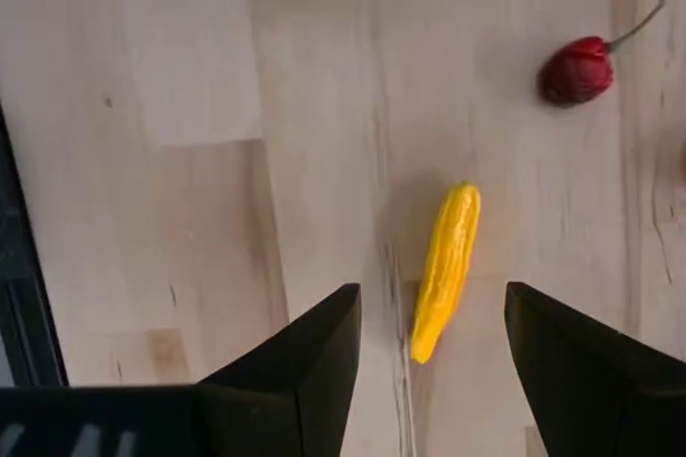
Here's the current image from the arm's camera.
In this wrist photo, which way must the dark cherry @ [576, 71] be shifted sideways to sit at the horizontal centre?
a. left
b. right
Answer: a.
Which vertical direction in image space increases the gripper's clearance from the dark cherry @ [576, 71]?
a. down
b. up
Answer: a.
